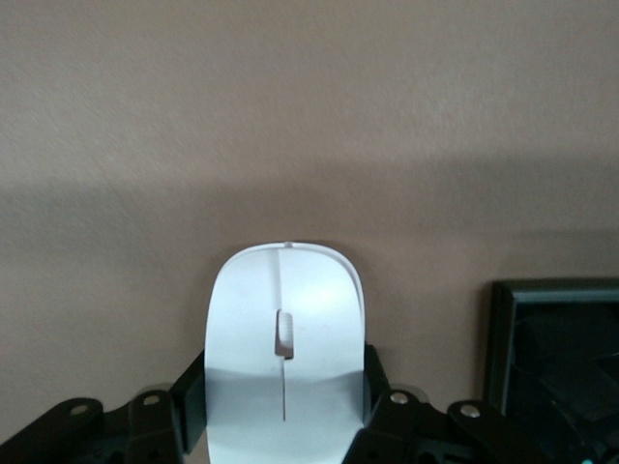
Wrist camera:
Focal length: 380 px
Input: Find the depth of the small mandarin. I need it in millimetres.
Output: not found
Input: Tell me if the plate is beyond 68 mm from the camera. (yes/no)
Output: not in frame
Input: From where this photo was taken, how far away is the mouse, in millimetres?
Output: 142 mm
